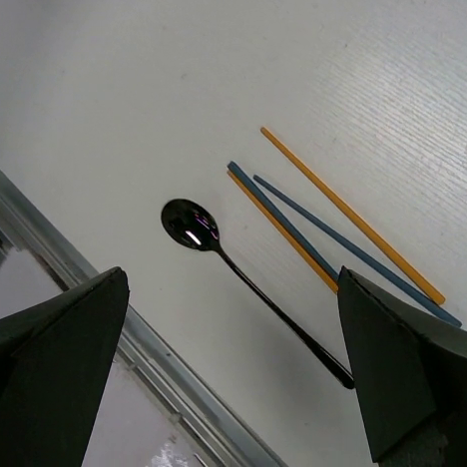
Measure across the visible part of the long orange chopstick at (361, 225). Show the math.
Physical size ≈ 18.8 cm
Opposite edges: (260, 129), (443, 302)
Size in pixels = √((443 − 260)² + (302 − 129)²) = 252 px
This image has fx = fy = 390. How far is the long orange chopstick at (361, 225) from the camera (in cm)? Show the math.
Distance = focal length × physical size / size in pixels = 390 × 18.8 / 252 = 29.1 cm
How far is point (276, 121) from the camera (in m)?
0.311
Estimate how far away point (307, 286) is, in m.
0.309
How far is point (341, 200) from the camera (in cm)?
29.6
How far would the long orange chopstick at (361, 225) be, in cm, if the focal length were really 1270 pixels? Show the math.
Distance = focal length × physical size / size in pixels = 1270 × 18.8 / 252 = 94.7 cm
